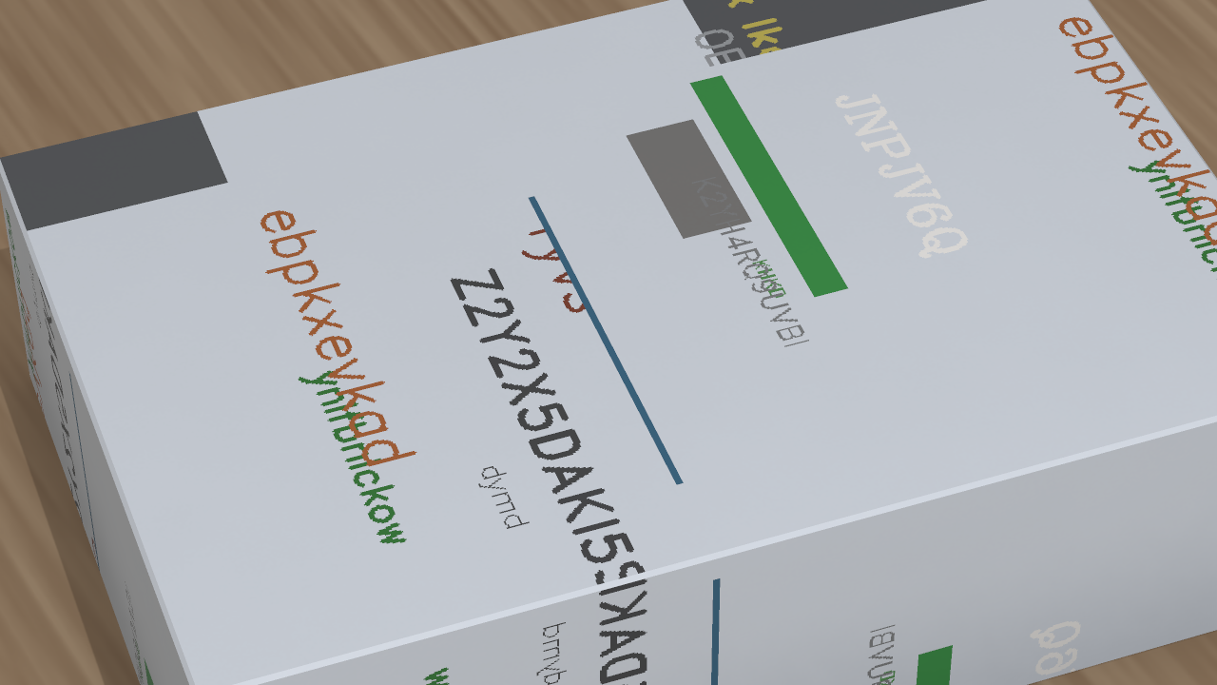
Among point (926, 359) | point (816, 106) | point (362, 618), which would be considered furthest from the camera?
point (816, 106)

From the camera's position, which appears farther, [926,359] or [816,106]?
[816,106]

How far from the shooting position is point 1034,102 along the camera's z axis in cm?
75.0

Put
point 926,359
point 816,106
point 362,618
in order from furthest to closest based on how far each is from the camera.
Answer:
1. point 816,106
2. point 926,359
3. point 362,618

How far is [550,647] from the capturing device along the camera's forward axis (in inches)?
26.16

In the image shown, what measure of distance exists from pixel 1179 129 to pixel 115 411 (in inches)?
8.56

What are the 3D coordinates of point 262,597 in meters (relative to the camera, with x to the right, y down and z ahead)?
(-0.060, 0.045, 0.657)

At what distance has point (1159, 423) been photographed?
0.686 meters

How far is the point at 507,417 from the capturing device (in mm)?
688

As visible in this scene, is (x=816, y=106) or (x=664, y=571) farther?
(x=816, y=106)

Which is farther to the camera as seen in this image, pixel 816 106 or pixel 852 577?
pixel 816 106

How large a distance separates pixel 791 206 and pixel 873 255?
2.1 cm

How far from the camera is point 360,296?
71.1 cm

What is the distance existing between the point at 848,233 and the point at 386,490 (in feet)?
0.359

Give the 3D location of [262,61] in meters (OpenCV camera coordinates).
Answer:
(-0.079, -0.064, 0.857)

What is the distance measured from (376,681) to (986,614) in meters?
0.121

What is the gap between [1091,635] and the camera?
2.356ft

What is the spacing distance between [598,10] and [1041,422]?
22.0 centimetres

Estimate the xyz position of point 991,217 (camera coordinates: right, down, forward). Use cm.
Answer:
(7.4, -2.4, 72.6)

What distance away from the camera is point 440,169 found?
737 mm

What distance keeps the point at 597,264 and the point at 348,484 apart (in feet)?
0.239

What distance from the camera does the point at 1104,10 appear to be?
0.868 metres

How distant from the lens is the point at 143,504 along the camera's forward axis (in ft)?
2.209
